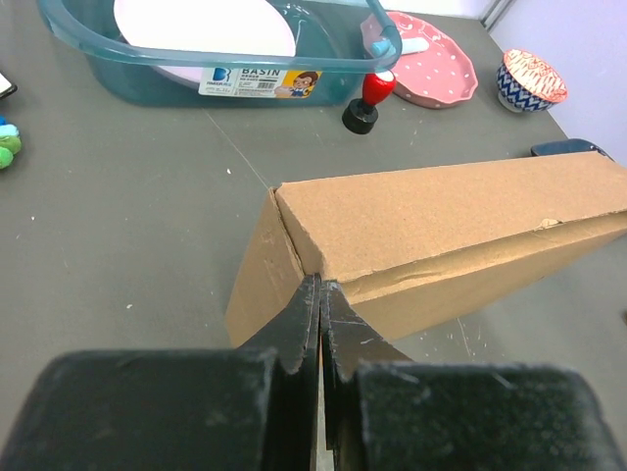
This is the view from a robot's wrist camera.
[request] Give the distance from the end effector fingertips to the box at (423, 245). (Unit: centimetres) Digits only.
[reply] 4.9
